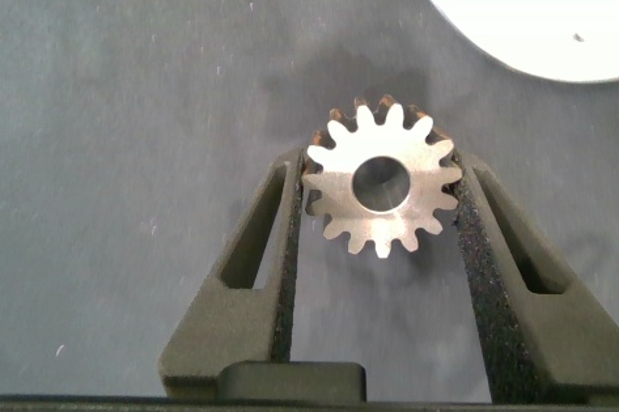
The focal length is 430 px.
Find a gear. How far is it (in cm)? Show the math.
Position in the image: (388, 207)
Edge pixels: (349, 231), (420, 112)
Apparent span = √((420 - 349)² + (231 - 112)²) = 139 px
Physical span ≈ 3.8 cm
Distance = focal length × physical span / apparent span = 430 × 3.8 / 139 = 11.8 cm
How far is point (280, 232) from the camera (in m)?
0.09
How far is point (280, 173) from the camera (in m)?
0.10
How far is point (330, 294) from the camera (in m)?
0.17
